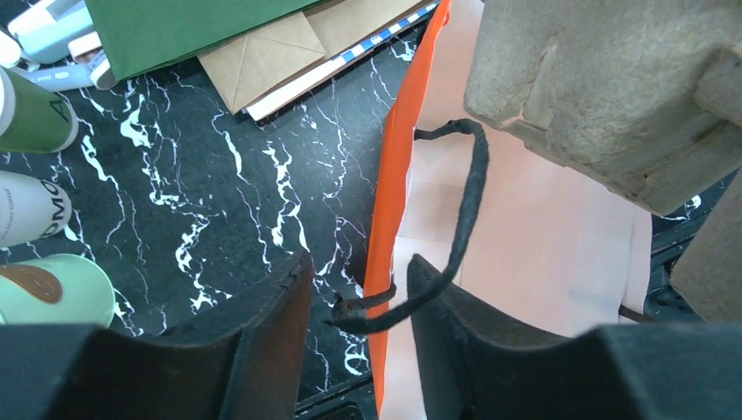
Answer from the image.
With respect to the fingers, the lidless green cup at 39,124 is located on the left.
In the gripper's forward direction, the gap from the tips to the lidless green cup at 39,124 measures 20.5 centimeters.
